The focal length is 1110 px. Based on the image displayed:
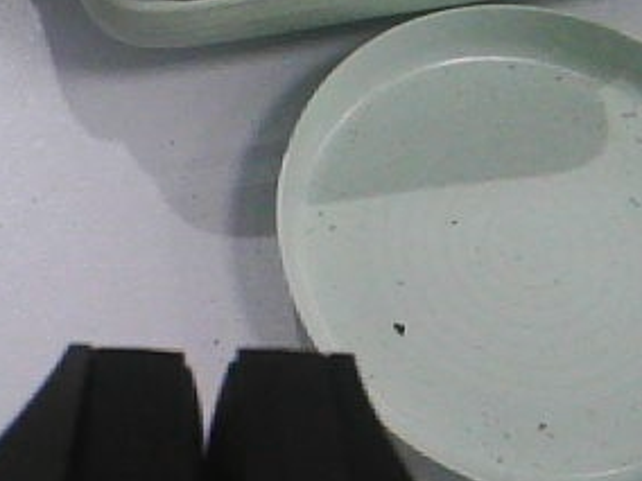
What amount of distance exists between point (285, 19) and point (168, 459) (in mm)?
308

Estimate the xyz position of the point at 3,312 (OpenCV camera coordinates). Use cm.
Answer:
(-10.8, 2.5, 37.0)

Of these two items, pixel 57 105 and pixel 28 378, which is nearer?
pixel 28 378

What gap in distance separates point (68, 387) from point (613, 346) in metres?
0.319

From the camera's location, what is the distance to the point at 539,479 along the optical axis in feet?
1.222

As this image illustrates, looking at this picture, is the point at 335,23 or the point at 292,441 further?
the point at 335,23

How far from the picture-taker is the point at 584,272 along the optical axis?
1.331 feet

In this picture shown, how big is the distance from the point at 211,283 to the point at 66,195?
62 mm

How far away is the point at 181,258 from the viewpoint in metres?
0.389

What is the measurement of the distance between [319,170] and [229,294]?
0.057 m

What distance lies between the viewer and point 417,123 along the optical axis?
0.418 metres

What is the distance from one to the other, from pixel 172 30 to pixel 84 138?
0.059m

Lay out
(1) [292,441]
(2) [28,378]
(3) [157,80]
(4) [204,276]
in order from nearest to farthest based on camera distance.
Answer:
1. (1) [292,441]
2. (2) [28,378]
3. (4) [204,276]
4. (3) [157,80]

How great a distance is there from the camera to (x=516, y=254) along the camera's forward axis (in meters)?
0.404

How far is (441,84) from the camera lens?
1.398 ft

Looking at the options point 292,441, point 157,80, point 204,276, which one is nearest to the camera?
point 292,441

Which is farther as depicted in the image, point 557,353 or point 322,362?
point 557,353

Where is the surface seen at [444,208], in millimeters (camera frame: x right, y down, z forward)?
(44, -12, 406)

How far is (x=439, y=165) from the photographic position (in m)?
0.413

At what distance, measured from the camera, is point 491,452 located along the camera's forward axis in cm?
37.4

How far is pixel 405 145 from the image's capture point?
1.357ft

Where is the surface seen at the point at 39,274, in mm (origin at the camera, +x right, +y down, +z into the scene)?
(-97, 12, 378)

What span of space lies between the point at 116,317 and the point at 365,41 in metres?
0.149
